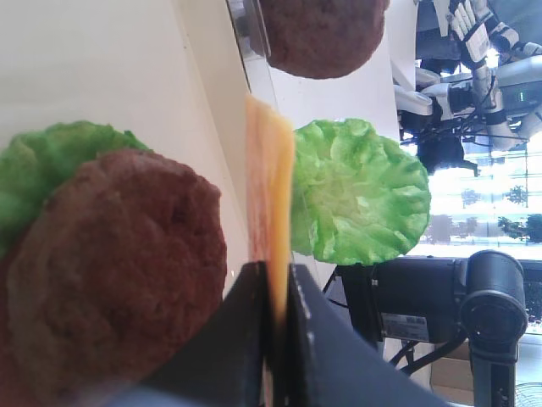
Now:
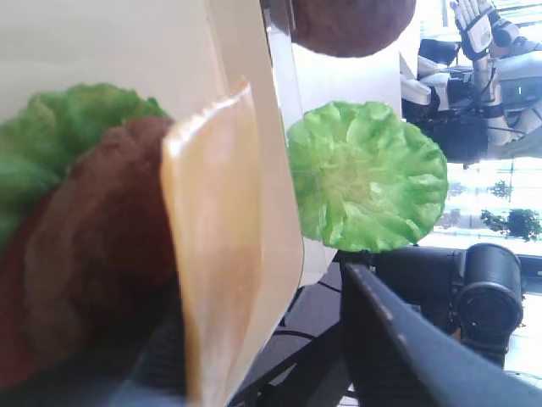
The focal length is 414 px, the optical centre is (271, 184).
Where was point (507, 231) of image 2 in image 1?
[527, 238]
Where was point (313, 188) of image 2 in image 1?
[302, 205]
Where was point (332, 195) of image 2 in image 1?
[321, 211]
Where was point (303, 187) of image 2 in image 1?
[293, 205]
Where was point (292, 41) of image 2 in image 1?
[271, 66]
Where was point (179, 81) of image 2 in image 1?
[160, 113]
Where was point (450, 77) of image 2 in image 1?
[451, 86]
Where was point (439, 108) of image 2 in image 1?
[442, 118]
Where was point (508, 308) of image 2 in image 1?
[512, 315]
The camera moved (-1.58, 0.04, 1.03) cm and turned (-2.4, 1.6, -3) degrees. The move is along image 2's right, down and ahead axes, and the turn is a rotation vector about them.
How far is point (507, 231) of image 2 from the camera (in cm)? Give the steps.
In image 1: (527, 238)
Lens distortion: small
With the camera's turn undone = (527, 238) rotated by (2.4, -1.6, 3) degrees = (507, 232)
Disparity in y = 232 - 231 = 1 px, too small to triangulate
Estimated depth ≈ 419.0 cm
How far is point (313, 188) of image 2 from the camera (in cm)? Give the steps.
In image 1: (302, 205)
Lens distortion: small
With the camera's turn undone = (302, 205) rotated by (2.4, -1.6, 3) degrees = (290, 189)
Disparity in x = 290 - 313 = -23 px
Pixels from centre = 290 - 271 = 19 px
Depth = (focal length · move right - pixels from centre · move ahead) / disparity = (414 · (-1.58) - 19 · 1.03) / (-23) = (-654.12 - 19.57) / (-23) = -673.69 / (-23) = 29.3 cm
